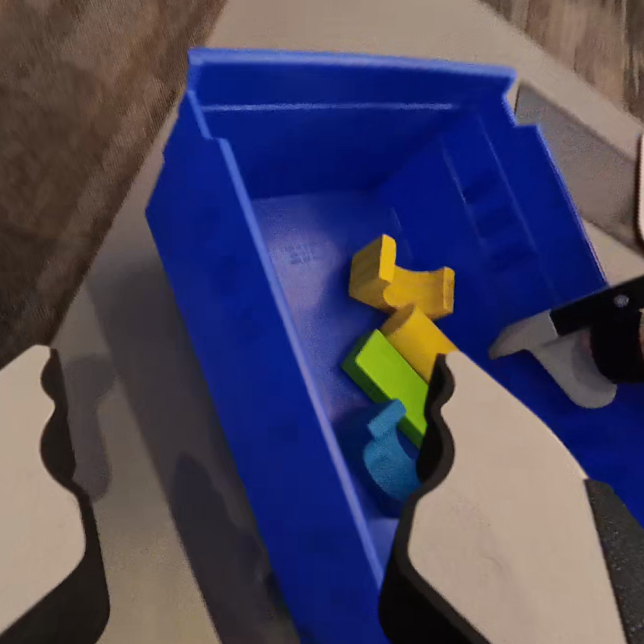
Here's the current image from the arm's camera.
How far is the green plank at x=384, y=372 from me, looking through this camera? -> 31.5cm
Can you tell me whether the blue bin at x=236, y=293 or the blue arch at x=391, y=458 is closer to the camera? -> The blue bin
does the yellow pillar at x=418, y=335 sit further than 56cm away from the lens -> Nope
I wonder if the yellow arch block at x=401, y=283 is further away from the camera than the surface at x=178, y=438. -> Yep
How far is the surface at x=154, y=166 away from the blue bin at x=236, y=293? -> 17.4cm
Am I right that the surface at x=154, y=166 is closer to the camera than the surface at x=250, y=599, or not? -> Nope
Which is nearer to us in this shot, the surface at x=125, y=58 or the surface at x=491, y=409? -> The surface at x=491, y=409
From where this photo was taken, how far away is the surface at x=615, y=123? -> 63.2cm
